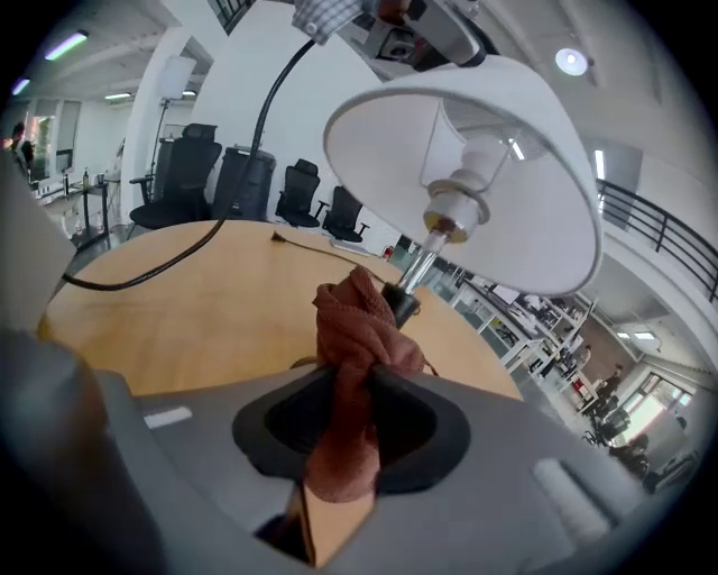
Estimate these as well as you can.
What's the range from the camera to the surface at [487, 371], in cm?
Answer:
32 centimetres.
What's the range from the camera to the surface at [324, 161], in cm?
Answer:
192 centimetres.
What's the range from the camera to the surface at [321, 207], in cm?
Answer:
207 centimetres.
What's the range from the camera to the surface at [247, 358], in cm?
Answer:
16 centimetres.
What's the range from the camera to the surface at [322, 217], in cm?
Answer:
222 centimetres.
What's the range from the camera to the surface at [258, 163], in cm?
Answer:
133 centimetres.
